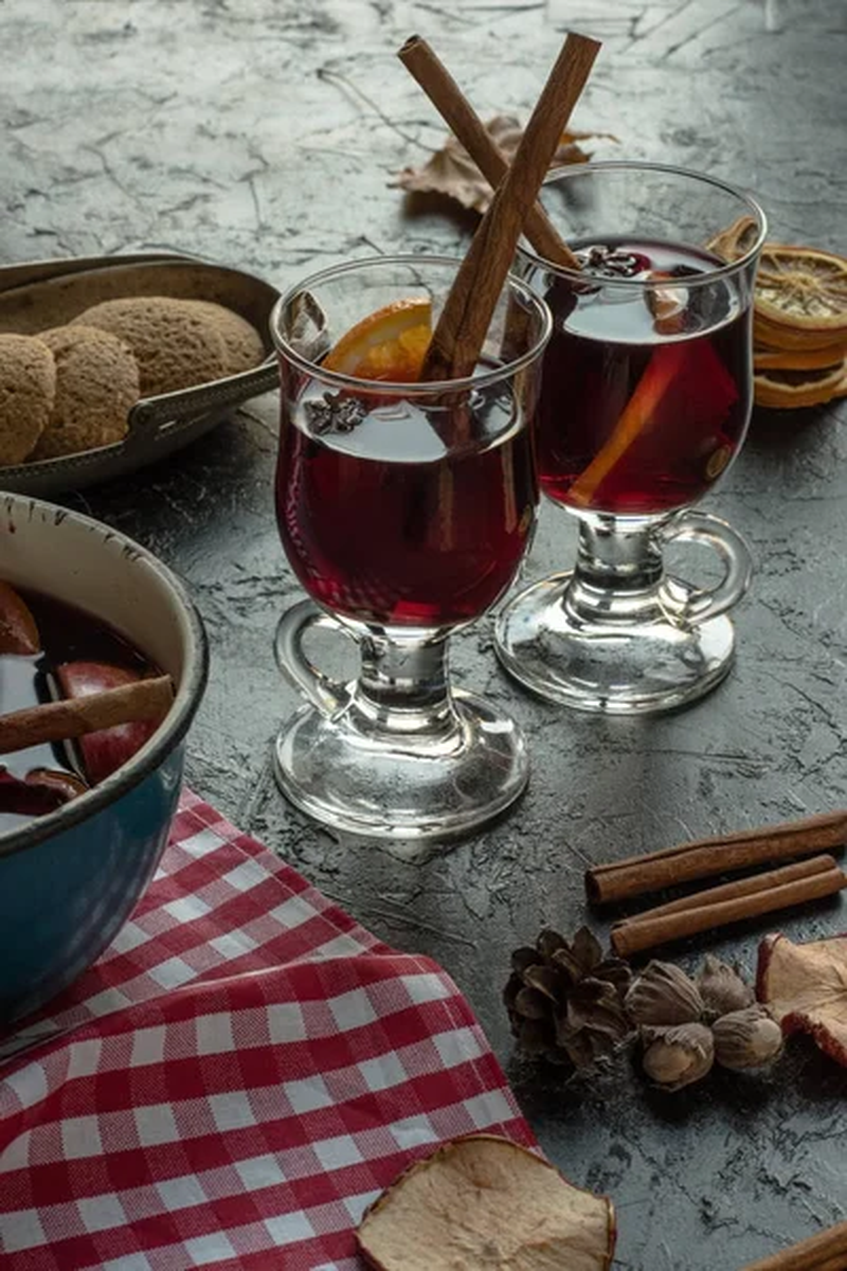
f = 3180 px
Looking at the picture, what's the actual width of the glass of mulled wine at (399, 545) in metres? Tell me briefly.
roughly 0.064 m
bigger one? the glass of mulled wine at (399, 545) vs the dried apple slice at (485, 1214)
Answer in a sentence.
The glass of mulled wine is the larger one.
need width of the cinnamon stick in glass at (507, 221)
[metres] Answer in a sentence.
My estimate is 0.010 m.
Of the round cookie at (164, 339) and the pine cone at (568, 998), which has the smaller depth? Tell me briefly.
The pine cone, by the look of it.
Would a 0.02 m slot accommodate the pine cone at (568, 998) widthwise?
Nope
